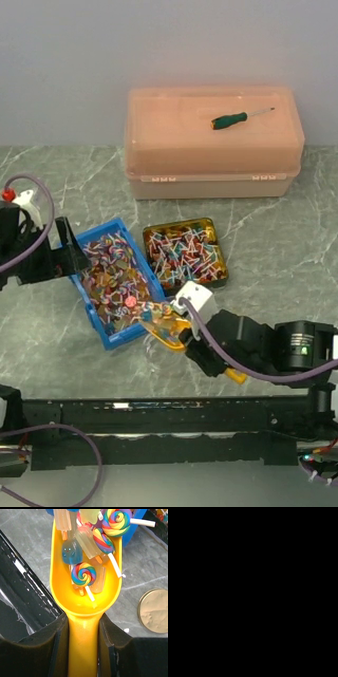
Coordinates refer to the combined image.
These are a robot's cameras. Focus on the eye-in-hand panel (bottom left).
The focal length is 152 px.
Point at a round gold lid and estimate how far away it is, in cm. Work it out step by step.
Pixel: (160, 610)
Opposite edges: (152, 631), (167, 590)
Span in the image = √((167 − 152)² + (631 − 590)²) = 44 px
Actual span ≈ 8.3 cm
Depth = focal length × actual span / span in the image = 152 × 8.3 / 44 = 28.7 cm
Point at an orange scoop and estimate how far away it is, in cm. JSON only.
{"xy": [79, 600], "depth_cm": 13.5}
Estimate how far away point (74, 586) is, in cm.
13.9
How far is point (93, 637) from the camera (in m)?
0.11
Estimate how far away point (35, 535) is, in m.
0.30
